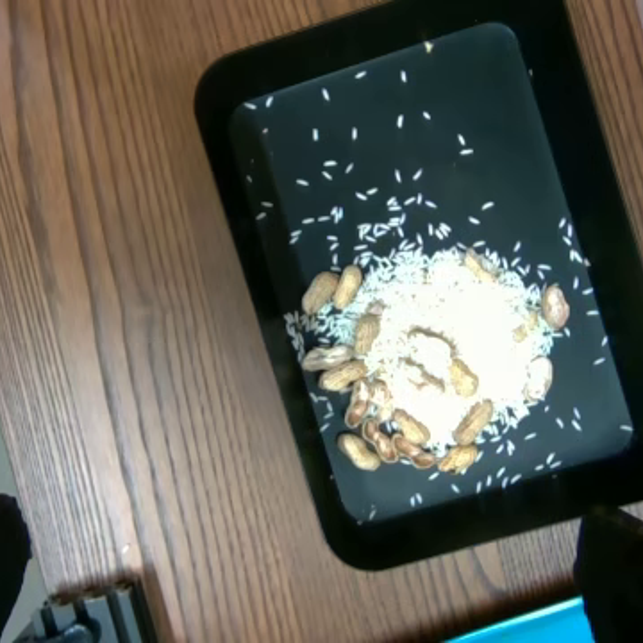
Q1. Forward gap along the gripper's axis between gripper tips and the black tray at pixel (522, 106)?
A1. Roughly 265 mm.

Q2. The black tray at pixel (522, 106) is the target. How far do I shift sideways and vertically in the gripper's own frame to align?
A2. Shift 120 mm right and 40 mm up.

